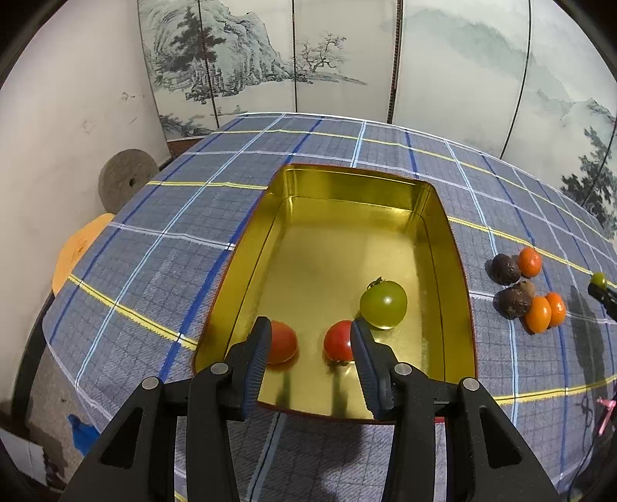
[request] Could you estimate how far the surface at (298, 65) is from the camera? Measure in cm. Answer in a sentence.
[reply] It's roughly 80.3 centimeters from the lens.
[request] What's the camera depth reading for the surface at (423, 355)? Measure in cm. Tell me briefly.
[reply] Maybe 16.5 centimeters.
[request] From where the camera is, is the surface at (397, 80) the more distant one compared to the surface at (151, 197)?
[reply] Yes
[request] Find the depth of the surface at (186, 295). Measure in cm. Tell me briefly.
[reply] Close to 20.3 centimeters.
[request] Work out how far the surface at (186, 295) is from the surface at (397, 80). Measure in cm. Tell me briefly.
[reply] Straight line: 89.7 centimeters.
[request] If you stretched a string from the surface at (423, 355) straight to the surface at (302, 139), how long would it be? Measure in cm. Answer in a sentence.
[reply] I get 41.4 centimeters.
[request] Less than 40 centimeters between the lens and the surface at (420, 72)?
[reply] No
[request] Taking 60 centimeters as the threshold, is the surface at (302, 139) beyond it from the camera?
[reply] No
